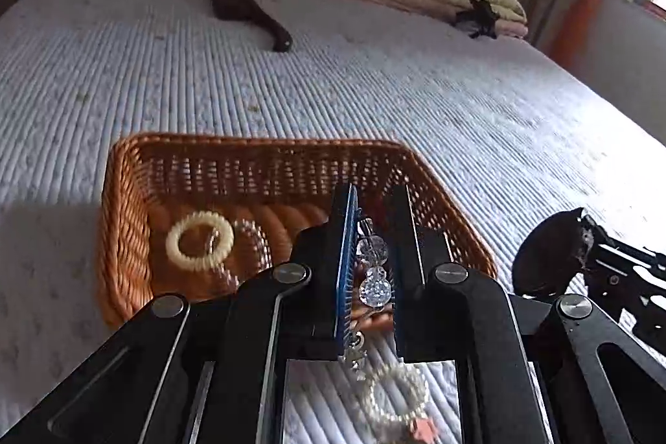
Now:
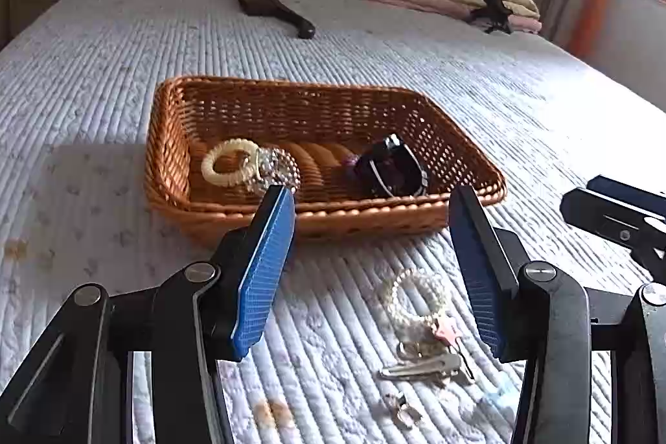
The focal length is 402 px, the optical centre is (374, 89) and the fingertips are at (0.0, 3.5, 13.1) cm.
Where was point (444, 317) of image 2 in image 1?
[423, 415]
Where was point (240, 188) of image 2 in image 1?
[207, 274]
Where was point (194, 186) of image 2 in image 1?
[155, 270]
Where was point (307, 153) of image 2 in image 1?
[279, 220]
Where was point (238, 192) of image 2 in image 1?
[205, 278]
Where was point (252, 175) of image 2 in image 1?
[221, 260]
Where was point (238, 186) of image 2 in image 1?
[205, 272]
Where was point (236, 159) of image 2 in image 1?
[202, 235]
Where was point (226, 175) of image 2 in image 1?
[192, 259]
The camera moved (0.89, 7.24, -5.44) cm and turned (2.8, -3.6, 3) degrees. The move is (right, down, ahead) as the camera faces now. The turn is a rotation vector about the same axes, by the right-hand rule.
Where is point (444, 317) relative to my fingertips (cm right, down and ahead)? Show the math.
In image 1: (423, 415)
Lens distortion: too large to triangulate
Estimated depth ≈ 24.8 cm
Right of the camera ≈ 5.0 cm
Down from the camera ≈ 16.1 cm
From the fingertips = (right, down, depth) − fingertips = (5.0, 16.1, 24.8) − (0.0, 3.5, 13.1) = (5.0, 12.6, 11.7) cm
Between the fingers? no
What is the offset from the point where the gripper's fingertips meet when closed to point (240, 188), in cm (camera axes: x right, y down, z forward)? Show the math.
In image 1: (207, 274)
Lens distortion: too large to triangulate
Estimated depth ≈ 30.8 cm
Right of the camera ≈ -10.9 cm
Down from the camera ≈ 8.0 cm
From the fingertips = (right, down, depth) − fingertips = (-10.9, 8.0, 30.8) − (0.0, 3.5, 13.1) = (-10.9, 4.5, 17.7) cm
Between the fingers? no
